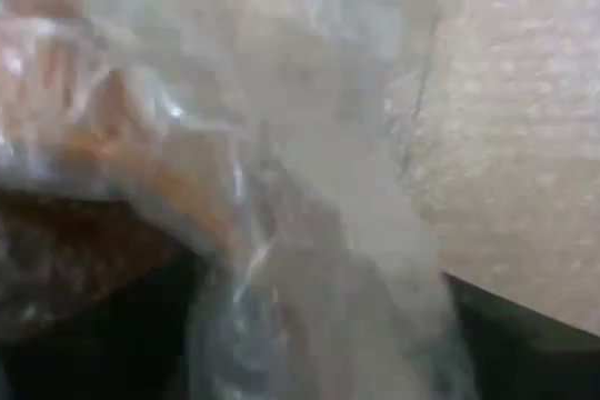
What's the distance from the claw tips to the bubble wrap at (503, 143)? Use m. Reply in plain English. The gap is 0.114 m.
